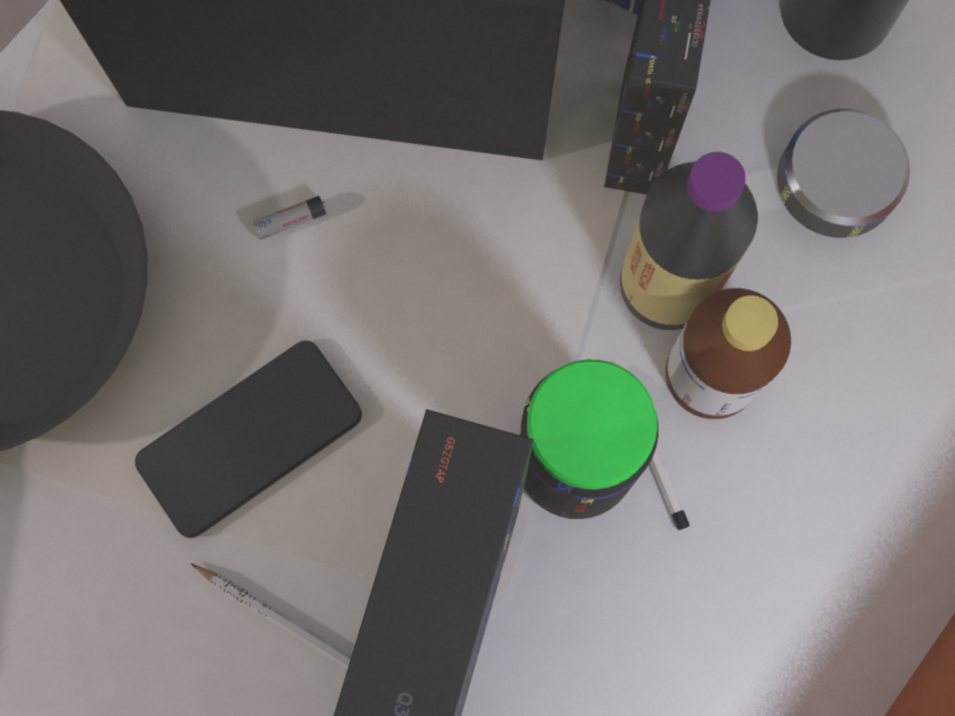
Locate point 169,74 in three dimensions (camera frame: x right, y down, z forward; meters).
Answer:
(-0.205, -0.189, 0.884)

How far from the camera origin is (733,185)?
0.723 meters

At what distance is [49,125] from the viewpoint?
899mm

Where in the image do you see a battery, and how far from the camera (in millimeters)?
[289, 217], 915 millimeters

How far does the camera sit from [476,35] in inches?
30.26

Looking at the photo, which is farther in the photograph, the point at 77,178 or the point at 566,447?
the point at 77,178

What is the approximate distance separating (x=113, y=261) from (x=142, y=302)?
6.7 cm

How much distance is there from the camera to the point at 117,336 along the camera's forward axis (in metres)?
0.894

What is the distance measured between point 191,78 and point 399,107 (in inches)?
5.51

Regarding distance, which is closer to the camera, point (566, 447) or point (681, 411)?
point (566, 447)

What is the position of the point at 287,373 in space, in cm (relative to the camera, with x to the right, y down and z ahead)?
(-12.8, 1.0, 89.6)

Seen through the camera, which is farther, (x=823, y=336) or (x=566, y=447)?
(x=823, y=336)

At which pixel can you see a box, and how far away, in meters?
(656,90), 0.772 meters

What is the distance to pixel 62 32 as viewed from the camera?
3.162 ft

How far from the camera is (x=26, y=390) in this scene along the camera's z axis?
0.898 metres

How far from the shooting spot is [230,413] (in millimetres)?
890

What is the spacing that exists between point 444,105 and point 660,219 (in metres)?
0.184

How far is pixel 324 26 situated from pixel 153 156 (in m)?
0.216

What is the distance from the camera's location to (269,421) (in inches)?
34.97
